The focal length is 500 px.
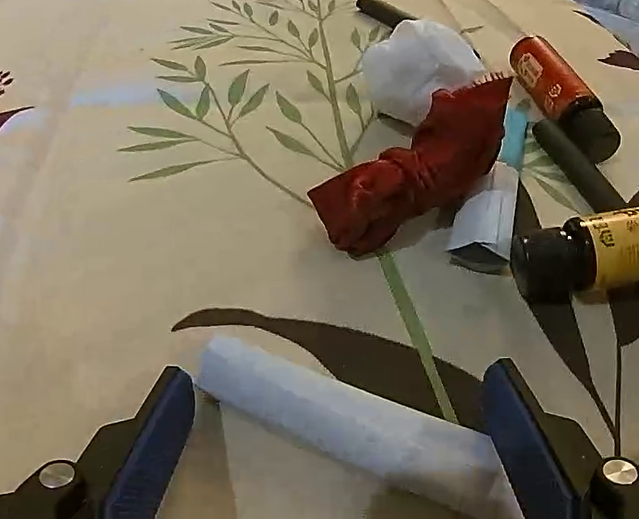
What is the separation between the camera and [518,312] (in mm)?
139

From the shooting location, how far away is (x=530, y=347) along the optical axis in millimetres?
132

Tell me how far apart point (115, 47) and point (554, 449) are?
0.269 metres

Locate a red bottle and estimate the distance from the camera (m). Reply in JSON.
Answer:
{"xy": [562, 92], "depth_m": 0.185}

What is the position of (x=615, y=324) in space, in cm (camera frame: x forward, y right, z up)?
(13.6, 9.3, -2.1)

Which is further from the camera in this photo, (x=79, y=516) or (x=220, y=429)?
(x=220, y=429)

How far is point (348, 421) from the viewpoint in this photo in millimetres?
106

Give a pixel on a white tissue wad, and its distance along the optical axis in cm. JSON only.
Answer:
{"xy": [425, 69], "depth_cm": 16.1}

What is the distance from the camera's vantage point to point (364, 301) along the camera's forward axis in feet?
0.463

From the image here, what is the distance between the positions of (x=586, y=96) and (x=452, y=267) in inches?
4.16

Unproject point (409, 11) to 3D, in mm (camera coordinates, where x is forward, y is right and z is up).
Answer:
(266, 53, 148)

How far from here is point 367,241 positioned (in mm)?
147

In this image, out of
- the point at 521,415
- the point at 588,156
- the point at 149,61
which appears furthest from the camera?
the point at 149,61

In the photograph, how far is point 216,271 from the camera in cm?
14.6

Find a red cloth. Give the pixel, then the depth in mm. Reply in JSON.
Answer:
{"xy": [409, 178], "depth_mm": 143}

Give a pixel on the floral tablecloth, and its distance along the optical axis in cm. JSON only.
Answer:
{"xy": [9, 207], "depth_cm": 16.1}

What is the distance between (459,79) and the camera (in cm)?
15.9

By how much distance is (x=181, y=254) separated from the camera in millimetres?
150

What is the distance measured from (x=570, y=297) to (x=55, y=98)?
23.5 cm

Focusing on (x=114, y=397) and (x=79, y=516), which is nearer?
(x=79, y=516)

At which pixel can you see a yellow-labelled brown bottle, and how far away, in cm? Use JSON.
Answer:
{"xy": [625, 248], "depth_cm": 12.5}

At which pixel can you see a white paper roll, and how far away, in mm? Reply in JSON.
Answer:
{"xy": [354, 430], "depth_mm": 106}

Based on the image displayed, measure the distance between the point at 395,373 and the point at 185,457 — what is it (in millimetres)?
58
